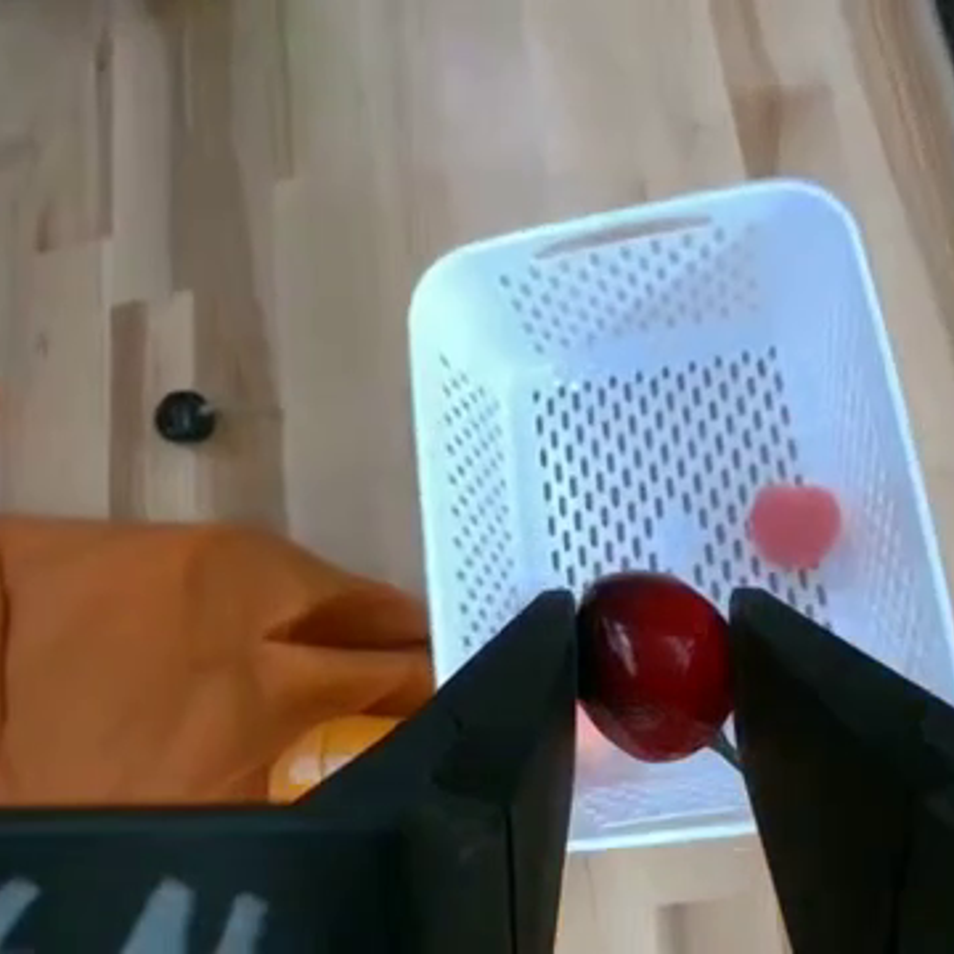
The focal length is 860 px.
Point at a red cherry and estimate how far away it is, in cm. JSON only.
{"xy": [650, 626], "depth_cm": 9.9}
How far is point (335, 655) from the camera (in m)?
0.314
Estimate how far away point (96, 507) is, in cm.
39.2
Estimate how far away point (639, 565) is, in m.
0.339
